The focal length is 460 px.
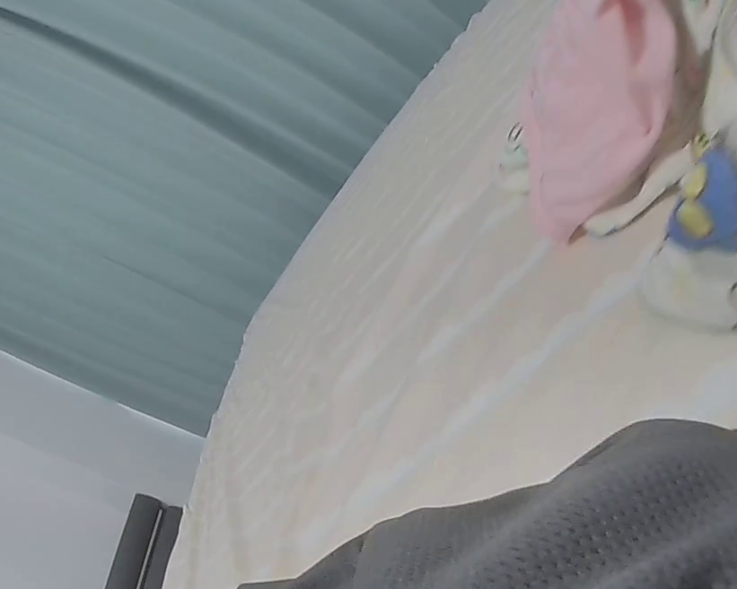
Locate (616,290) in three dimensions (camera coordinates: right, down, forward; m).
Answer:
(0.116, -0.006, 0.205)

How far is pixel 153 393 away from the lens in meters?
2.39

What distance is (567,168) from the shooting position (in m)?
0.24

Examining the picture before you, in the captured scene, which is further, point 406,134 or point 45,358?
point 45,358

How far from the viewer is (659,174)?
0.663ft

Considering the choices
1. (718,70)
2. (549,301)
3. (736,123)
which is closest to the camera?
(736,123)

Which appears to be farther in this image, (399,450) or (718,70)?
(399,450)

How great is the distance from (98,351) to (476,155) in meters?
2.32

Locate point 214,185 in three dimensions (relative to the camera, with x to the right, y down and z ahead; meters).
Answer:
(-0.548, -0.405, 1.693)

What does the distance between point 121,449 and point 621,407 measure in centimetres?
268.2

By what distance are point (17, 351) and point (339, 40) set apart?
223.5 centimetres

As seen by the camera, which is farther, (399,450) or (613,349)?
(399,450)

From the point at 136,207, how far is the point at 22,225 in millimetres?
582

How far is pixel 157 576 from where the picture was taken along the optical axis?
6.441 feet

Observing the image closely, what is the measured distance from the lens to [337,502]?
1.123 feet

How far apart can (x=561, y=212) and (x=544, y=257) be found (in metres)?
0.04

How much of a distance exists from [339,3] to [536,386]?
143.2cm

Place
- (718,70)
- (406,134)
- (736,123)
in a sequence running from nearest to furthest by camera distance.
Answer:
(736,123), (718,70), (406,134)

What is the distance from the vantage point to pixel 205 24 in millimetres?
1368

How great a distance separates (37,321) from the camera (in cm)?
211.6

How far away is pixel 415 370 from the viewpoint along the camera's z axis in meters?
0.34

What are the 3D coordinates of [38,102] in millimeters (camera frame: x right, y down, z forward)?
(-1169, -746, 1503)

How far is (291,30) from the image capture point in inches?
54.07
